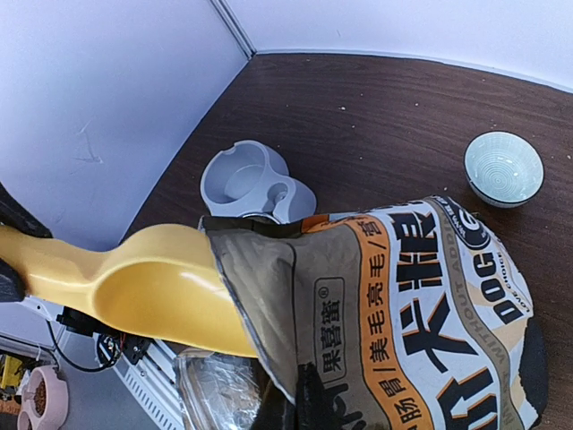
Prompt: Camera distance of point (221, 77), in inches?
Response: Roughly 30.9 in from the viewpoint.

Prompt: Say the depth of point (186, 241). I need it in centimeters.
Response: Looks like 11.3 cm.

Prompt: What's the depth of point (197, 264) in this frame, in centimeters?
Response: 10.6 cm or so.

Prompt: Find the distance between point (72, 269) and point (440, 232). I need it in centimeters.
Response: Roughly 18.6 cm in a straight line.

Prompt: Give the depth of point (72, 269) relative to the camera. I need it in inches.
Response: Roughly 4.0 in from the viewpoint.

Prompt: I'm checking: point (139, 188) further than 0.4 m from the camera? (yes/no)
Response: Yes

